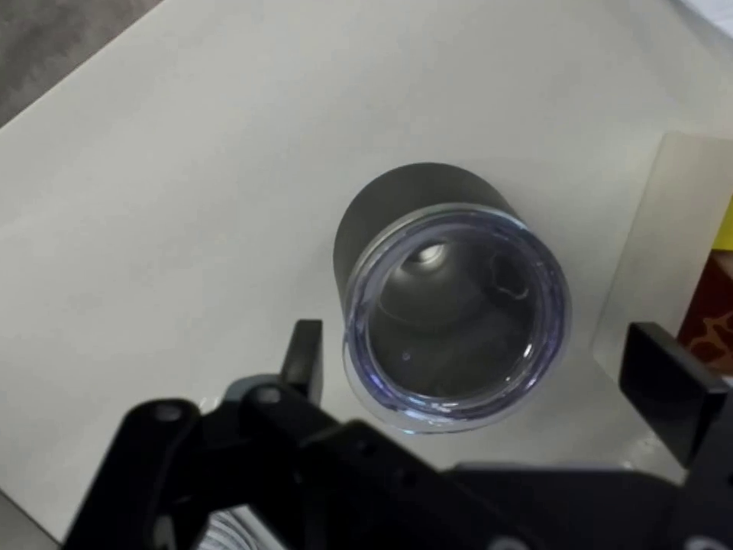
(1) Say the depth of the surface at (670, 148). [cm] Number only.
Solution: 28
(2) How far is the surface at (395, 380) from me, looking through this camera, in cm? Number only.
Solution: 21
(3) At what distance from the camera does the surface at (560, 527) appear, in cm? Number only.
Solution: 8
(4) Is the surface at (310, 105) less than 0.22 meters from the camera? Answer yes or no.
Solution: no
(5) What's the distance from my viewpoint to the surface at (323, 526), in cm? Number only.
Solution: 10
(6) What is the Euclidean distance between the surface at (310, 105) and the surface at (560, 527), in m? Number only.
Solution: 0.24
